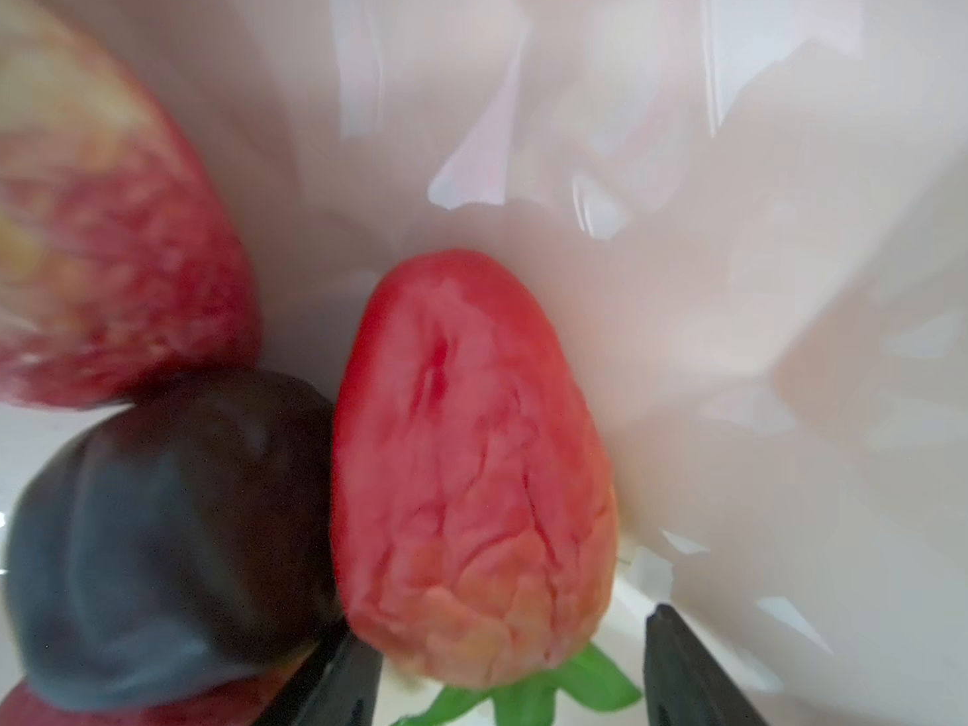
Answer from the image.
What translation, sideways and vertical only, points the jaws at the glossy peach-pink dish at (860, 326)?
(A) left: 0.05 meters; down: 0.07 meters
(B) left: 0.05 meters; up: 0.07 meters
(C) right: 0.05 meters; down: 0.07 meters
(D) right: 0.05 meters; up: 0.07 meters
D
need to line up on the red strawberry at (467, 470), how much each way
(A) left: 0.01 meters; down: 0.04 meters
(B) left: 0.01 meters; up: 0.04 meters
B
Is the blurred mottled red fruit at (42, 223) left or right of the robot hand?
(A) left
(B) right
A
